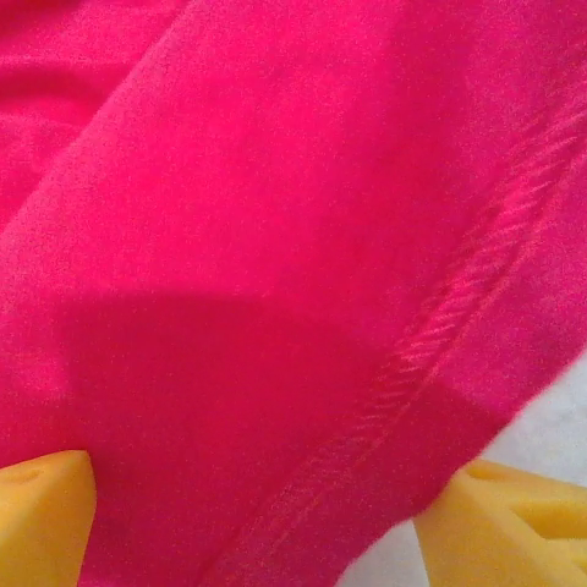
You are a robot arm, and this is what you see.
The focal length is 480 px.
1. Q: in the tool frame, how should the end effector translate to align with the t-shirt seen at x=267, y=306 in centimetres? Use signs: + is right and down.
[0.3, -3.4]
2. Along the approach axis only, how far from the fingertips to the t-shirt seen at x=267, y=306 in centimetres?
0.7
